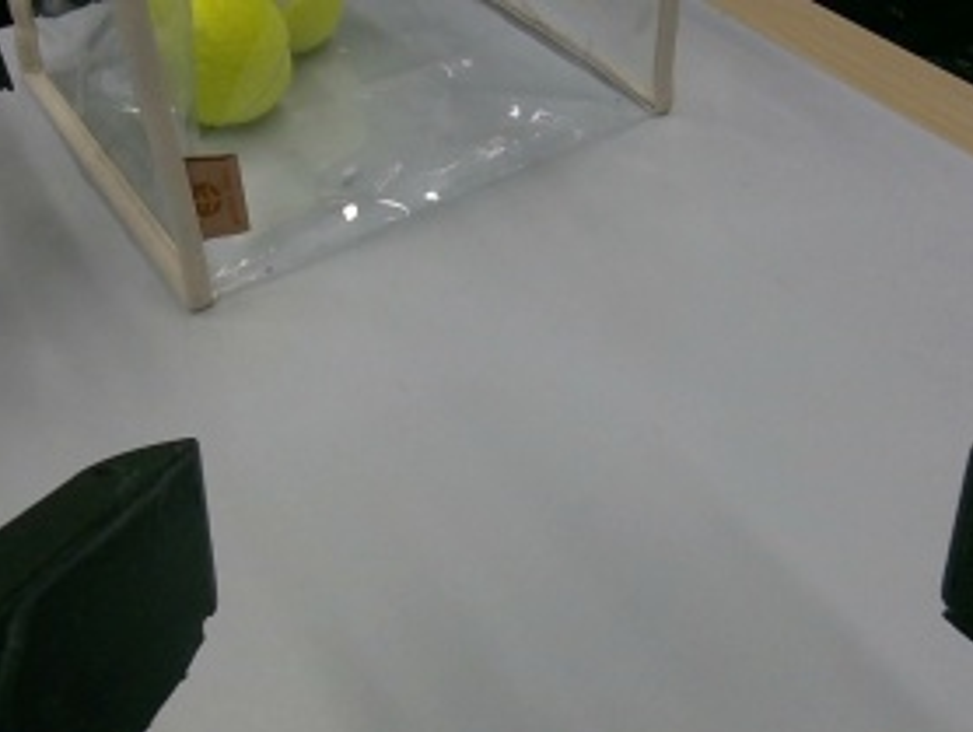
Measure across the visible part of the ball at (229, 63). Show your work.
Real size ≈ 4.5 cm
Edge pixels: (192, 65), (293, 61)
Size in pixels = √((293 - 192)² + (65 - 61)²) = 101 px
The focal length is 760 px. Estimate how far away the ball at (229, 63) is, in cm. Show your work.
Distance from the camera = focal length · real size / size in pixels = 760 · 4.5 / 101 = 33.9 cm
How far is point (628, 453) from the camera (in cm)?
25.8
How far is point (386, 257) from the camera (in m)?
0.313
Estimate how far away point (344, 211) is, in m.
0.329
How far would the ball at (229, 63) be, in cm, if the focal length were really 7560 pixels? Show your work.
Distance from the camera = focal length · real size / size in pixels = 7560 · 4.5 / 101 = 336.8 cm
